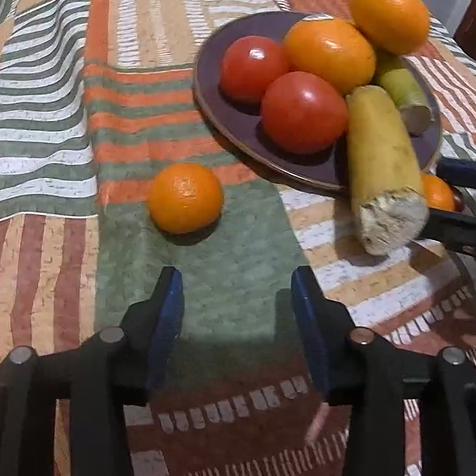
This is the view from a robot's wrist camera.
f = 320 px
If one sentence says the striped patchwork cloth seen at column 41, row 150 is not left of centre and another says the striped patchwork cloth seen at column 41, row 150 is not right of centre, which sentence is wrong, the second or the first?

the first

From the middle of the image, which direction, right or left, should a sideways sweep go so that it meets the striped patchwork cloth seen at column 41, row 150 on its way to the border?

left

